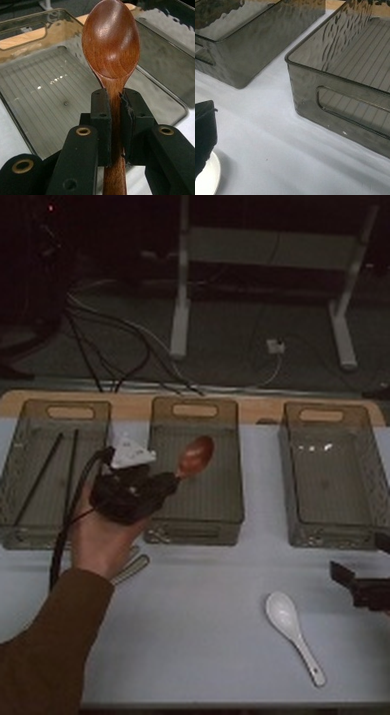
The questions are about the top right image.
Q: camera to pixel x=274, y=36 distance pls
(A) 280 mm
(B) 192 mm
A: A
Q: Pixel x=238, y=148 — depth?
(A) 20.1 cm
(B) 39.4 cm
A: A
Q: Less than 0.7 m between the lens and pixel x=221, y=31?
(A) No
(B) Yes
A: B
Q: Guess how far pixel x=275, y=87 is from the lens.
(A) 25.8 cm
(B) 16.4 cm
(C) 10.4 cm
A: A
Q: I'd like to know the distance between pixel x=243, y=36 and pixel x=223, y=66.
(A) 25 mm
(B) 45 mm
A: B
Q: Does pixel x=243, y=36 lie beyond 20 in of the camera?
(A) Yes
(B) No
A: B
